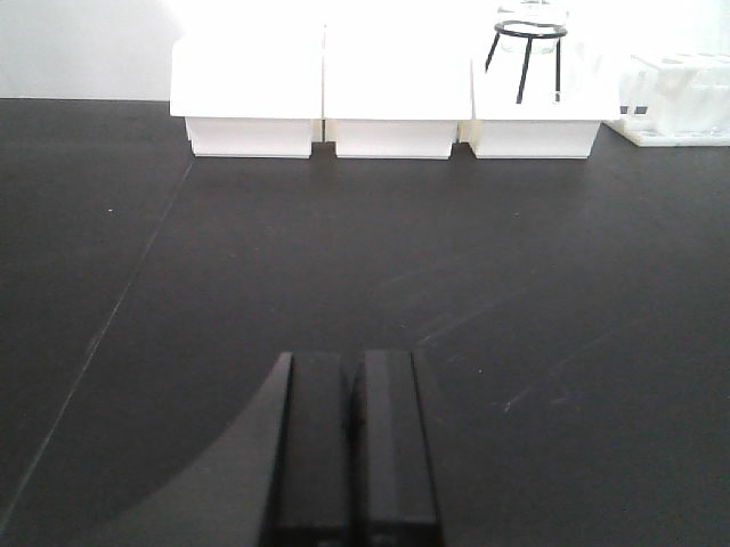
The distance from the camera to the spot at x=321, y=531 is 7.2 centimetres.
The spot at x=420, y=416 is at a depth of 9.1 centimetres.
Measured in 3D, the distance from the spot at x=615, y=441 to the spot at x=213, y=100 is 47.0 centimetres.
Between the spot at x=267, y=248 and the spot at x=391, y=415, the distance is 37.3 centimetres.
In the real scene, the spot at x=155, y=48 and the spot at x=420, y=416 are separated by 76.2 centimetres, point to point.
